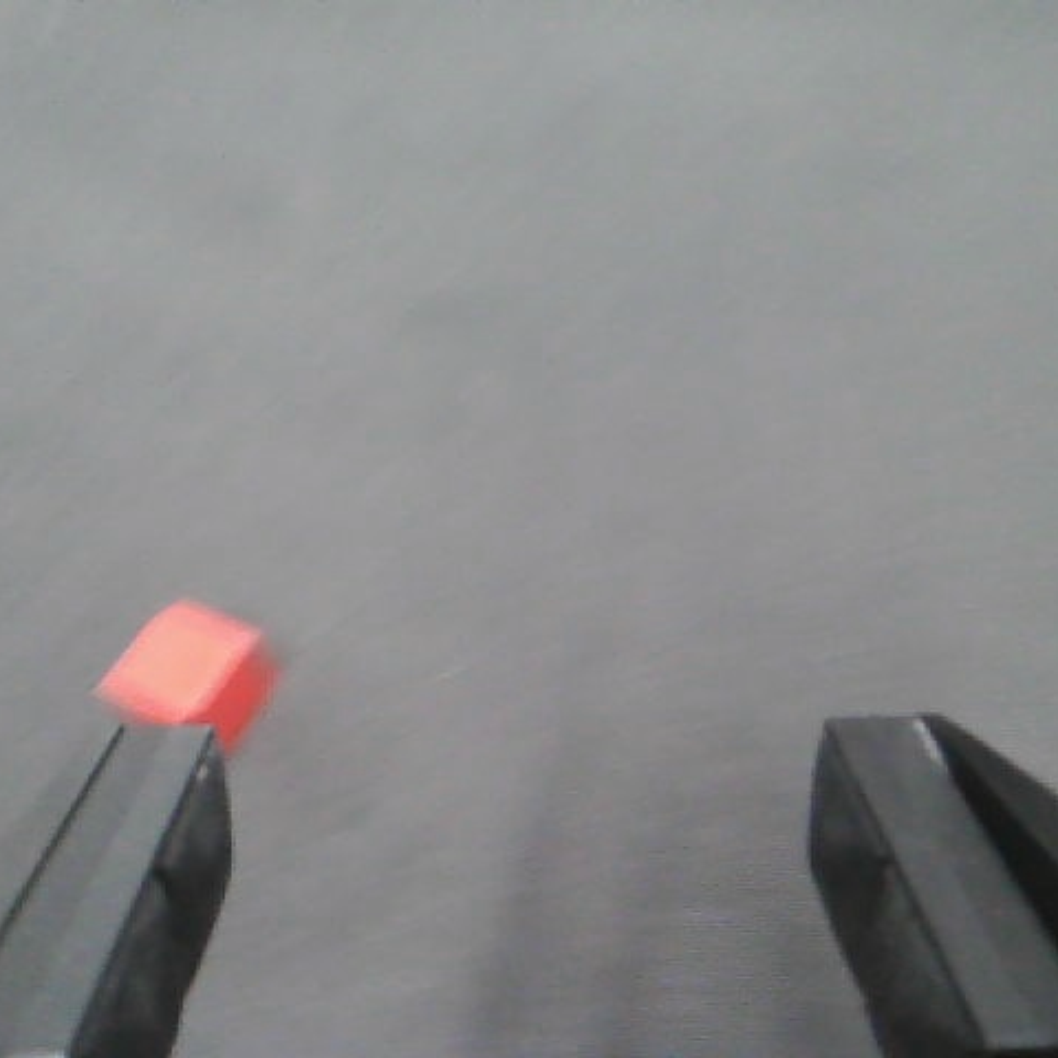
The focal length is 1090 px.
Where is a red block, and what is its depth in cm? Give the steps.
Position in the image: (195, 666)
Edge pixels: (132, 642), (260, 706)
Size in the image = sqrt((260 - 132)^2 + (706 - 642)^2) = 143 px
Physical size ≈ 5.1 cm
Depth = focal length * physical size / size in the image = 1090 * 5.1 / 143 = 38.9 cm
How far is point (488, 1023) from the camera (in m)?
0.33
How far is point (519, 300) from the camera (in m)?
0.54
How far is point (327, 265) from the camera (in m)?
0.57
